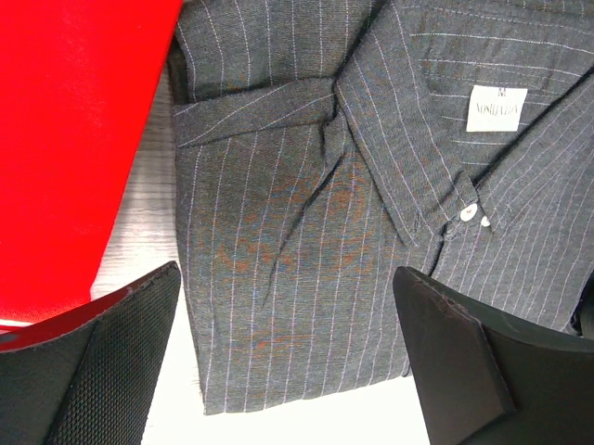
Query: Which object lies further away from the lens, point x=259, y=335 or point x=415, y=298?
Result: Point x=259, y=335 is further away.
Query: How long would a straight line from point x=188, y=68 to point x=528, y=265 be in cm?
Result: approx 24.6 centimetres
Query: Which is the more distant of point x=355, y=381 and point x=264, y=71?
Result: It would be point x=355, y=381.
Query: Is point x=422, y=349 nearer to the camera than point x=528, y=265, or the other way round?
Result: That would be point x=422, y=349.
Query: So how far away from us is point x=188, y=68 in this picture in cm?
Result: I'd say 14.4 centimetres.
